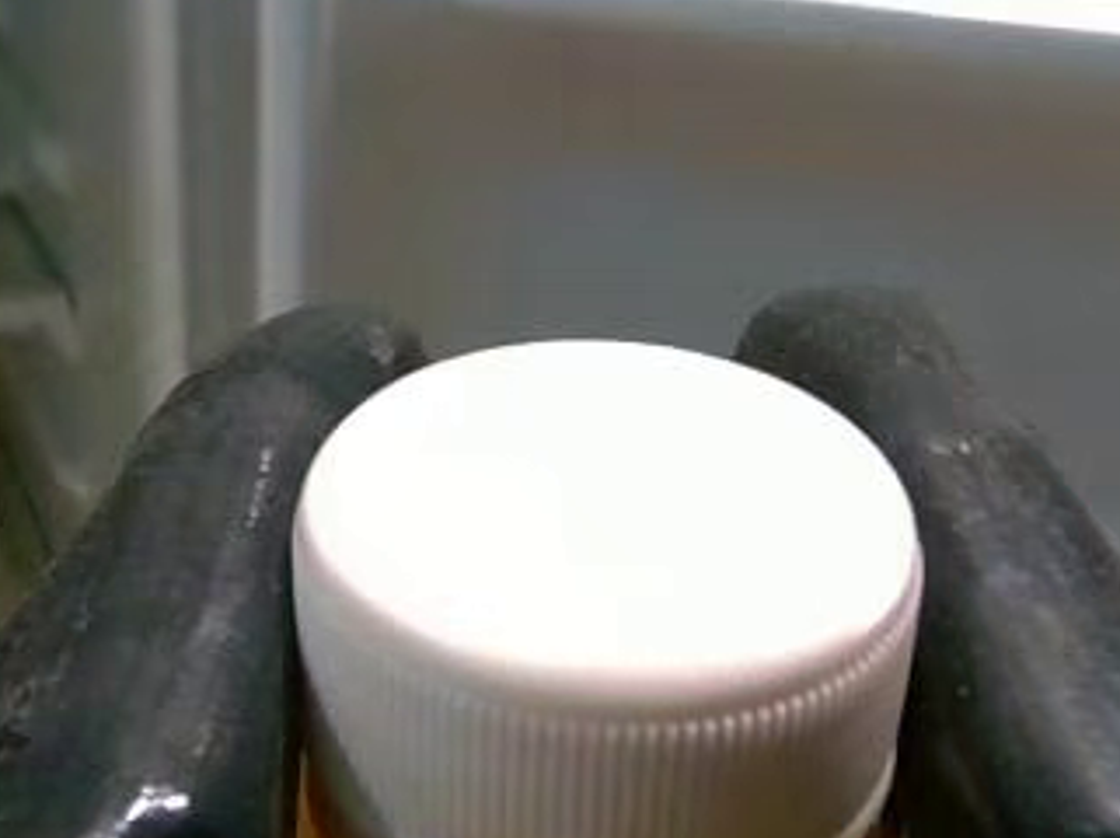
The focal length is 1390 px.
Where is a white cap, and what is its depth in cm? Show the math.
Pixel: (608, 577)
Opposite edges: (305, 663), (908, 663)
Size in the image = 908 - 305 = 603 px
Physical size ≈ 2.7 cm
Distance = focal length * physical size / size in the image = 1390 * 2.7 / 603 = 6.2 cm
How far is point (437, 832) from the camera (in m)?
0.060
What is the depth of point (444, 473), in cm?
6.8
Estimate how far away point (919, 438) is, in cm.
7.3
